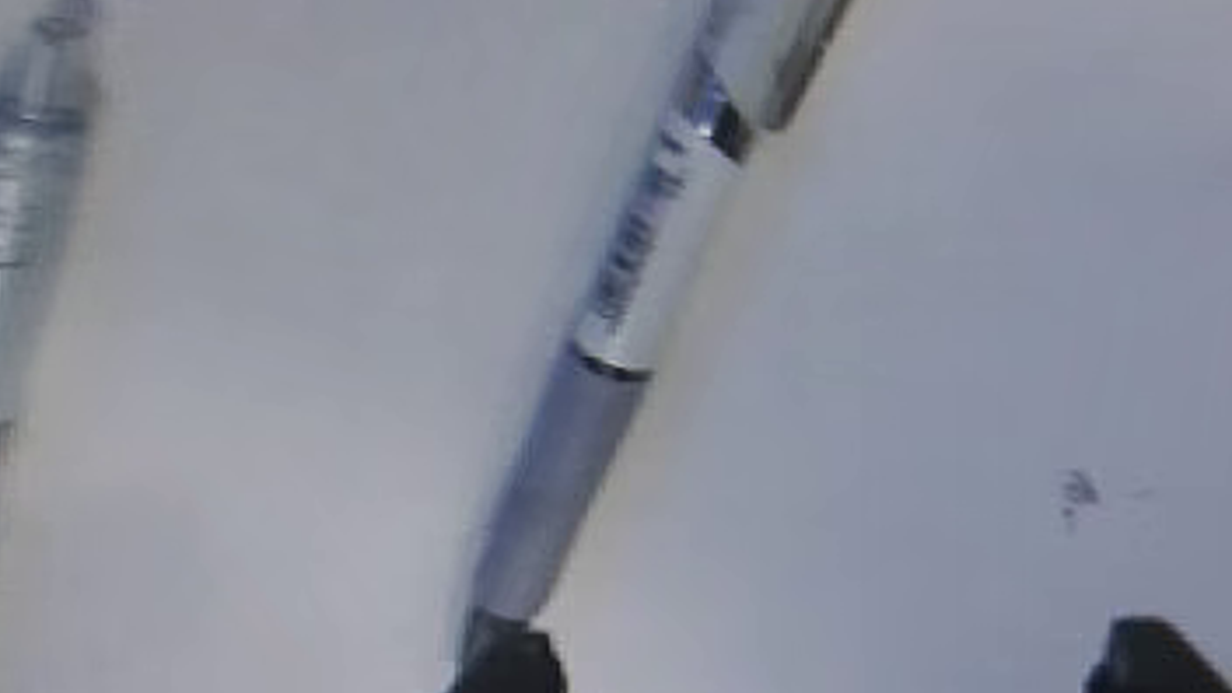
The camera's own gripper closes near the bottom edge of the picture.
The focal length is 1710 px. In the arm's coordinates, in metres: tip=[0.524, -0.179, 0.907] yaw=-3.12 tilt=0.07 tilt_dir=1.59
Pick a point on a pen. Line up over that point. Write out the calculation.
Pen: at (705, 173)
Spot straight below the gripper: (800, 117)
Offset right in the image ≈ -0.012 m
Offset up in the image ≈ -0.006 m
Image right, in the arm's axes = (cos(yaw), sin(yaw)) = (cos(-3.12), sin(-3.12)) = (-1.000, -0.022)
Image up, in the arm's axes = (-sin(yaw), cos(yaw)) = (0.022, -1.000)
Move = offset right × image right + offset up × image up = -0.012 × (-1.000, -0.022) + (-0.006) × (0.022, -1.000) = (0.012, 0.006) m
New position = tip + move = (0.524, -0.179) + (0.012, 0.006) = (0.536, -0.173) m
Length of the move = √(0.012² + 0.006²) = 0.013 m
Lined up already (within 0.02 m)? 0.013 < 0.02, so yes
